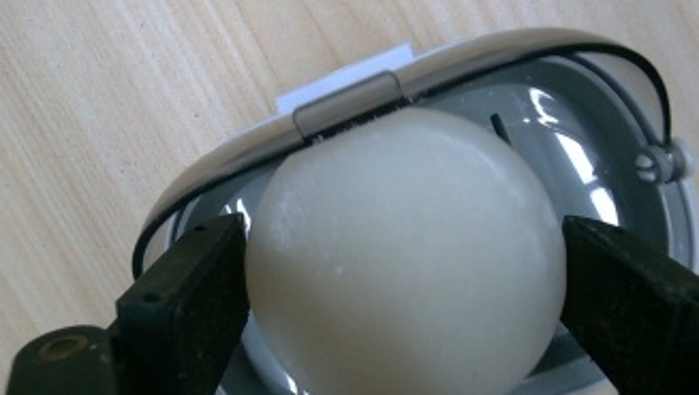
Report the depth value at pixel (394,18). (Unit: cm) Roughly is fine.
Roughly 15 cm
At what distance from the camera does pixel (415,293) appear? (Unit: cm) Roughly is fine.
Roughly 7 cm
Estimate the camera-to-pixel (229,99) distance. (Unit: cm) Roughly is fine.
Roughly 16 cm
